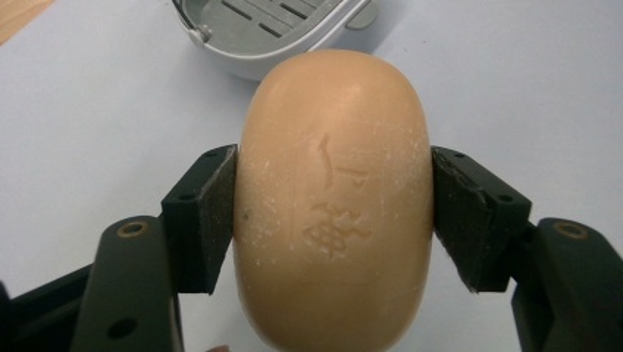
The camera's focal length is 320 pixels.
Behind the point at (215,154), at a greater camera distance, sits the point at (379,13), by 0.114 m.
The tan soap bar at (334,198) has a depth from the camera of 0.083 m.
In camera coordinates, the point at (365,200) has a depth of 0.084 m.
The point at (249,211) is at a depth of 0.090 m.
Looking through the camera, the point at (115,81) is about 0.196 m away.
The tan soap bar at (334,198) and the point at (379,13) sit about 0.177 m from each other.
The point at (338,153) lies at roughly 0.085 m from the camera.
